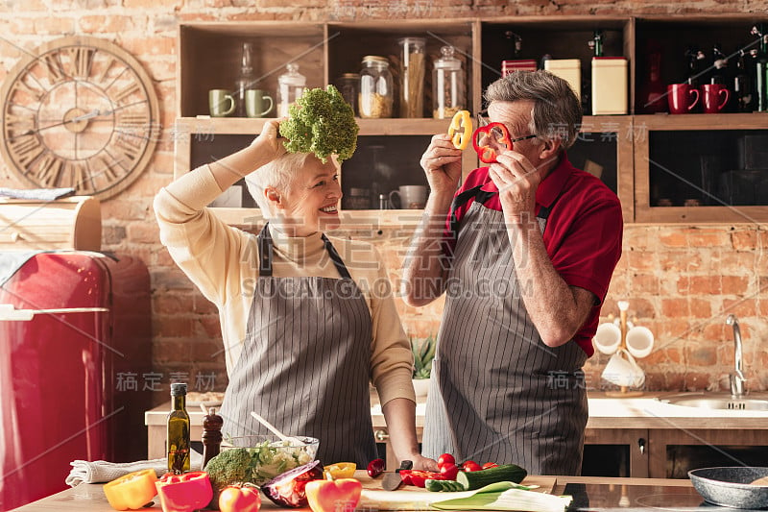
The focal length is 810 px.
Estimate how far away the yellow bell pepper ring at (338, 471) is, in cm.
159.6
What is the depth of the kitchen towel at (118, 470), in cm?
167.1
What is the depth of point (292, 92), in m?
3.504
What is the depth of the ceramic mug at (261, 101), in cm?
347.3
